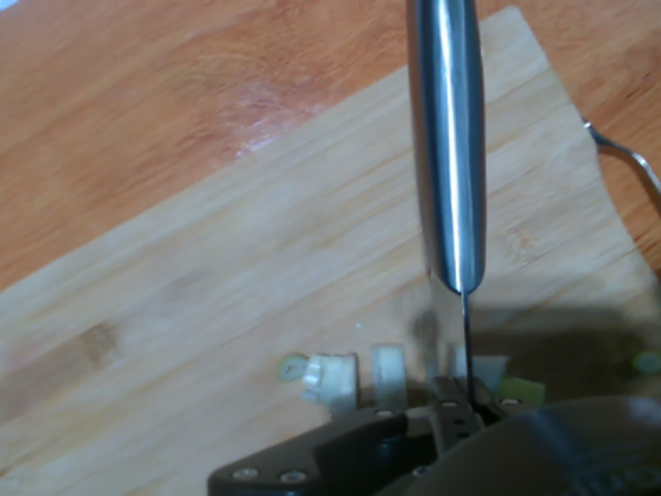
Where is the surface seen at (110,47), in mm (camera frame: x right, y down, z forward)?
(-111, -102, 322)

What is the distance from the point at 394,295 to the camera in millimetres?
297

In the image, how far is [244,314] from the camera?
0.977 ft

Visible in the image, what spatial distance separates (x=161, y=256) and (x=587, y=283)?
0.203 meters

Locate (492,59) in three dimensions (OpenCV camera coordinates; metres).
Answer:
(0.078, -0.091, 0.299)

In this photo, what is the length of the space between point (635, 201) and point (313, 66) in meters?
0.176

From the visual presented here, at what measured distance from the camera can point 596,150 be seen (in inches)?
12.17

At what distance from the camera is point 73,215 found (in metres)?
0.320

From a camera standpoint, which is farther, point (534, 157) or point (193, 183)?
point (193, 183)

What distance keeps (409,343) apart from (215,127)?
14.5 centimetres

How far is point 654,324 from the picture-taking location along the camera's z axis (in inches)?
11.60

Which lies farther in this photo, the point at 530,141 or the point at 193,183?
the point at 193,183

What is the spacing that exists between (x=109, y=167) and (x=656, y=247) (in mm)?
278

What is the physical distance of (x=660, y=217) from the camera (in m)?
0.308

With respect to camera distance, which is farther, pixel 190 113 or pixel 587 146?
pixel 190 113

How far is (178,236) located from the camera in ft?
0.986

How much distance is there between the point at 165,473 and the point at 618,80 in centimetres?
29.3

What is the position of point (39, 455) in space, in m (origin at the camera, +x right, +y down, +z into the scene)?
(-0.136, 0.097, 0.298)

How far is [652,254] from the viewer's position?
307mm

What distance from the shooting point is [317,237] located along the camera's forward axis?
30.0 cm

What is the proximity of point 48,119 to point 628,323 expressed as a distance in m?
0.303
